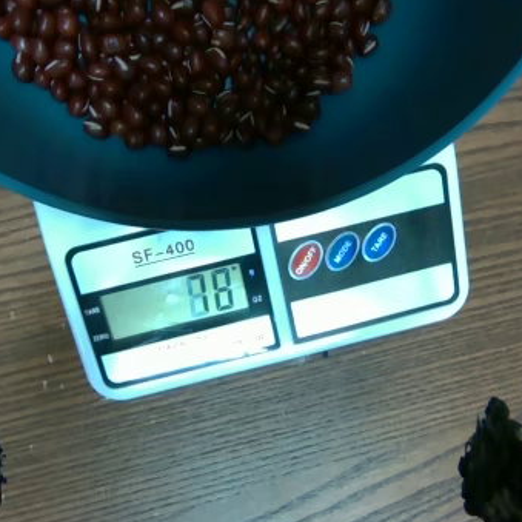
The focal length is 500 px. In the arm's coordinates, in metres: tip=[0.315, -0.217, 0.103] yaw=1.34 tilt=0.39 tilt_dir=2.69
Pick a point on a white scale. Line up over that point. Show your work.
White scale: pixel (199, 305)
Going straight down, the gripper lands at: (218, 333)
Gap right in the image ≈ -0.007 m
Gap up in the image ≈ 0.012 m
Image right, in the arm's axes = (cos(yaw), sin(yaw)) = (cos(1.34), sin(1.34)) = (0.229, 0.973)
Image up, in the arm's axes = (-sin(yaw), cos(yaw)) = (-0.973, 0.229)
Move = gap right × image right + gap up × image up = -0.007 × (0.229, 0.973) + 0.012 × (-0.973, 0.229) = (-0.013, -0.004) m
Goal = tip + move = (0.315, -0.217) + (-0.013, -0.004) = (0.302, -0.221) m
Length of the move = √((-0.013)² + (-0.004)²) = 0.014 m
Already lined up (within 0.02 m)? 0.014 < 0.02, so yes
